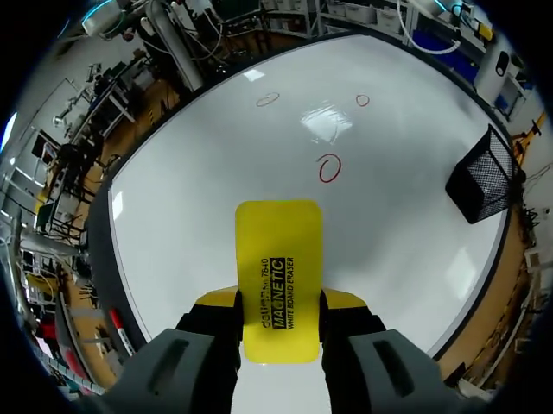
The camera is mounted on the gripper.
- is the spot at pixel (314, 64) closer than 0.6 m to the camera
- yes
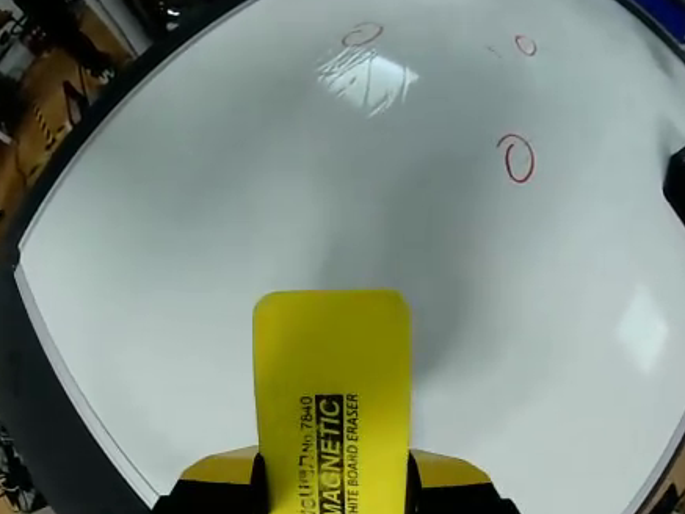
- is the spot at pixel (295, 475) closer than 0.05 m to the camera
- no
